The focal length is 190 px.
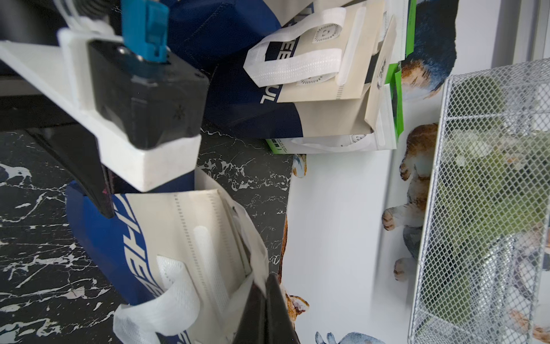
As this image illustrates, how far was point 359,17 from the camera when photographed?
20.2 cm

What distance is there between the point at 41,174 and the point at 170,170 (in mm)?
254

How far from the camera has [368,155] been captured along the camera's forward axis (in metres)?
0.461

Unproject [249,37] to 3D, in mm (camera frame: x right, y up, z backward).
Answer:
(-21, 153, -230)

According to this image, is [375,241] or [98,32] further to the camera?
[375,241]

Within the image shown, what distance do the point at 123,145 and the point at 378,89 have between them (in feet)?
0.777

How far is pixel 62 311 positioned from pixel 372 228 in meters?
0.546

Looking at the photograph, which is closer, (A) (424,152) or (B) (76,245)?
(B) (76,245)

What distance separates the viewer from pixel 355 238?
465 millimetres

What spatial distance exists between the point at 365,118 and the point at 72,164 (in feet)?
0.773

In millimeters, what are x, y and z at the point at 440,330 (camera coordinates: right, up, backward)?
(242, -203, -268)

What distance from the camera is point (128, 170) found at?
77 millimetres

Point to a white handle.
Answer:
[162,306]

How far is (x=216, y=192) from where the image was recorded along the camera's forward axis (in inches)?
4.22

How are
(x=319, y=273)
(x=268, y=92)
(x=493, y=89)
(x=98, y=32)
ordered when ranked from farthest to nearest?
(x=319, y=273)
(x=493, y=89)
(x=268, y=92)
(x=98, y=32)

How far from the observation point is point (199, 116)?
84 millimetres

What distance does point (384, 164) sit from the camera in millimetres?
437

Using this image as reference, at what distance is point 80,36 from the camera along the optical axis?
0.064 m
